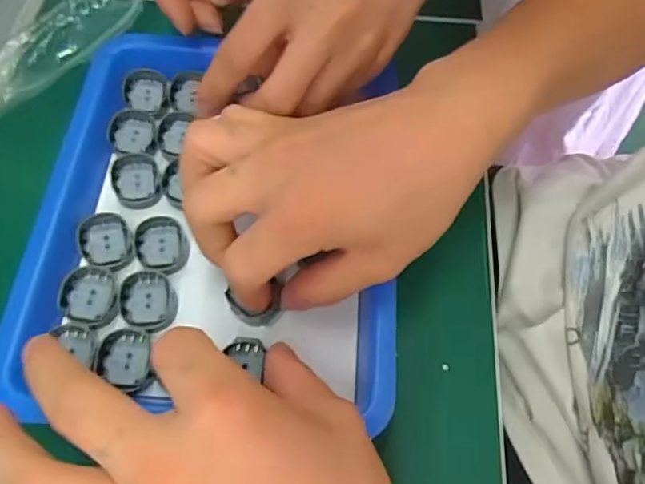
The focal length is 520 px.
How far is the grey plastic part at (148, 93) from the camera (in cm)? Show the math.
Endpoints: (123, 90), (168, 90)
Actual span: about 2.6 cm
Span in the image = 168 - 123 = 45 px
Depth = focal length * actual span / span in the image = 520 * 2.6 / 45 = 30.0 cm
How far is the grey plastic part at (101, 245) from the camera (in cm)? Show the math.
Endpoints: (110, 213), (110, 269)
Actual span: about 2.8 cm
Span in the image = 269 - 213 = 56 px
Depth = focal length * actual span / span in the image = 520 * 2.8 / 56 = 26.0 cm
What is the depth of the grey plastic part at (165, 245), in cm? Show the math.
Endpoints: (165, 216), (165, 273)
Actual span: about 2.9 cm
Span in the image = 273 - 216 = 57 px
Depth = focal length * actual span / span in the image = 520 * 2.9 / 57 = 26.5 cm
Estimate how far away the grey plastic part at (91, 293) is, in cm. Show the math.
Endpoints: (89, 266), (89, 326)
Actual span: about 2.9 cm
Span in the image = 326 - 266 = 60 px
Depth = focal length * actual span / span in the image = 520 * 2.9 / 60 = 25.1 cm
